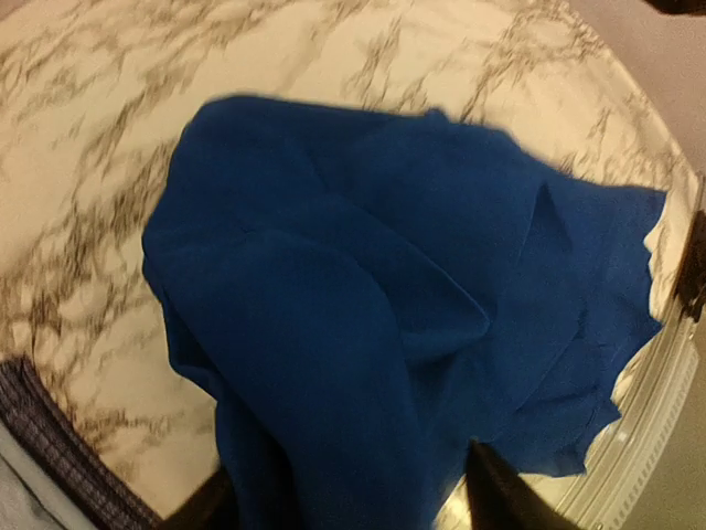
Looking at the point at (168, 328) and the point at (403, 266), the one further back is the point at (403, 266).
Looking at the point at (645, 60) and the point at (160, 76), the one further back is the point at (645, 60).
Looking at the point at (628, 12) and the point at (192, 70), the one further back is the point at (628, 12).
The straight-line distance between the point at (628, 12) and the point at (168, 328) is 71.9 cm.
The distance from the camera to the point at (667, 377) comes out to 32.2 cm.
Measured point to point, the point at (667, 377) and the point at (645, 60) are 47.6 cm apart.
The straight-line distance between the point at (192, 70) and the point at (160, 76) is 2.6 cm.
